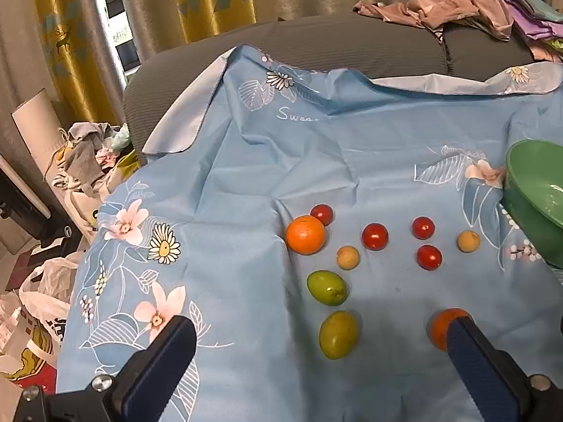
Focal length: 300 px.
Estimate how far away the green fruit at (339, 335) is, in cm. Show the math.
Actual size ≈ 3.5 cm
Opposite edges: (324, 320), (352, 348)
Size in pixels = sqrt((352 - 324)^2 + (348 - 320)^2) = 40 px
Distance = focal length * actual size / size in pixels = 300 * 3.5 / 40 = 26.2 cm
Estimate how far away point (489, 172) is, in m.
0.40
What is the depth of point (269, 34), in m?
0.54
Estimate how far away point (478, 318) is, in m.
0.27
